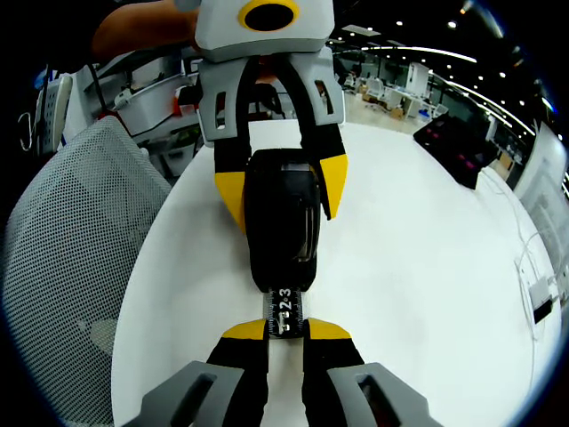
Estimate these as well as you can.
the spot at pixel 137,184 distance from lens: 20.7 cm
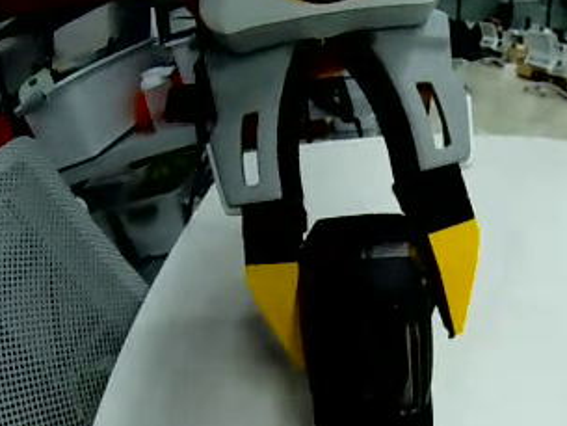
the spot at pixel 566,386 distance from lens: 14.2 cm
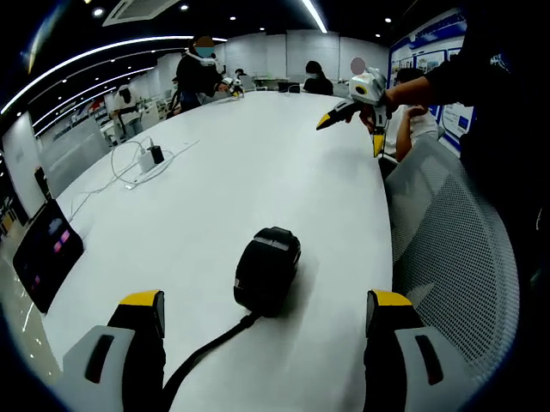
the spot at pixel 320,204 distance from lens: 31.9 cm
